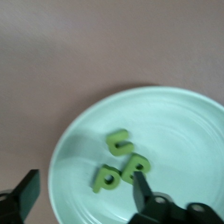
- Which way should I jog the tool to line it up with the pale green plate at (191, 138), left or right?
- Right, judging by the image.
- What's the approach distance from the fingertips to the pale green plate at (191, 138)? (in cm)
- 2cm in the pointing direction.
